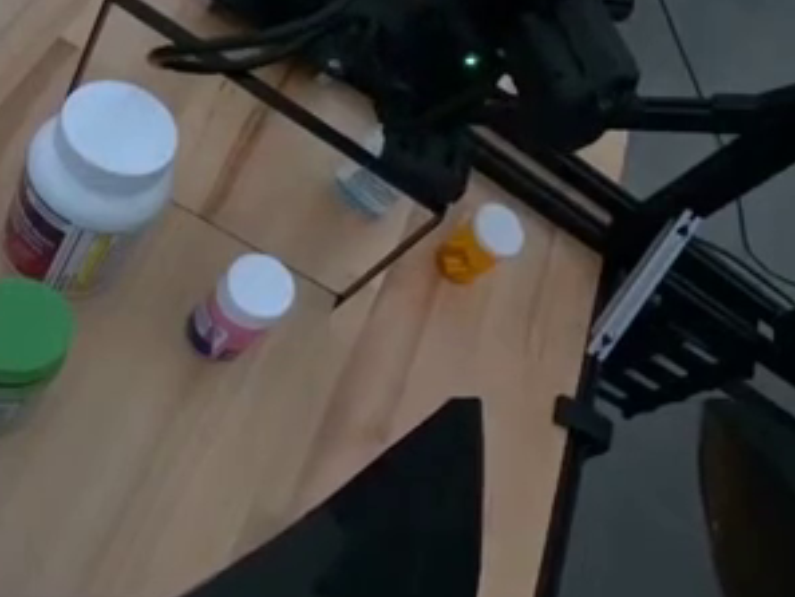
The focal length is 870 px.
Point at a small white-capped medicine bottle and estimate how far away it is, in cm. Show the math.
Pixel: (252, 298)
Endpoints: (217, 284), (264, 331)
Apparent span = sqrt((264 - 217)^2 + (331 - 284)^2) = 66 px
Physical span ≈ 3.6 cm
Distance from the camera = focal length * physical span / apparent span = 870 * 3.6 / 66 = 47.5 cm
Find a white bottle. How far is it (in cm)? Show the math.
Pixel: (103, 151)
Endpoints: (27, 158), (157, 214)
Apparent span = sqrt((157 - 27)^2 + (214 - 158)^2) = 142 px
Physical span ≈ 6.3 cm
Distance from the camera = focal length * physical span / apparent span = 870 * 6.3 / 142 = 38.6 cm
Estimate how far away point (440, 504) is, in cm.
7.5
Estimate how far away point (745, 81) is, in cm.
310.3
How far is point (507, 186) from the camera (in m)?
0.798
